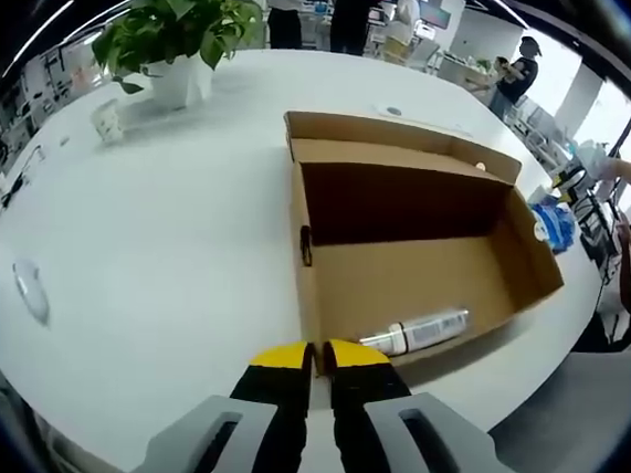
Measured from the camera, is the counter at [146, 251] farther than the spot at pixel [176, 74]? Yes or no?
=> no
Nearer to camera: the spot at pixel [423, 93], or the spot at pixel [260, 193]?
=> the spot at pixel [260, 193]
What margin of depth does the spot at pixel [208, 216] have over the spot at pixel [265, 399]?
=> 7.3 inches
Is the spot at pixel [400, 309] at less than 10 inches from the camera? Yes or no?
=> yes
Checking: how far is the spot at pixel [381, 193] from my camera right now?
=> 8.3 inches
